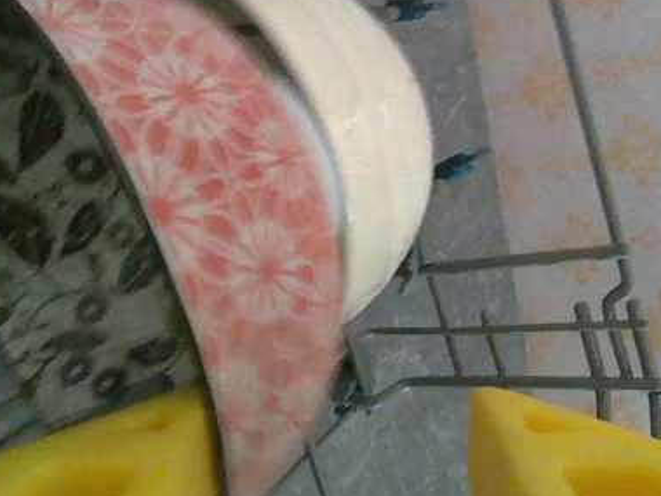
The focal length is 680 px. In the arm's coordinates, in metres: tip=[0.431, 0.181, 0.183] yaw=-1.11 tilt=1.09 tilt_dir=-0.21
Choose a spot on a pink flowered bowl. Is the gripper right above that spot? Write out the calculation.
Pink flowered bowl: pixel (204, 171)
Spot straight below the gripper: (309, 419)
Gap right in the image ≈ -0.025 m
Gap up in the image ≈ 0.030 m
Image right, in the arm's axes = (cos(yaw), sin(yaw)) = (cos(-1.11), sin(-1.11)) = (0.445, -0.896)
Image up, in the arm's axes = (-sin(yaw), cos(yaw)) = (0.896, 0.445)
Move = gap right × image right + gap up × image up = -0.025 × (0.445, -0.896) + 0.030 × (0.896, 0.445) = (0.016, 0.036) m
New position = tip + move = (0.431, 0.181) + (0.016, 0.036) = (0.447, 0.217) m
Distance to move = √(0.016² + 0.036²) = 0.039 m
Lined up (within 0.02 m)? 0.039 ≥ 0.02, so no
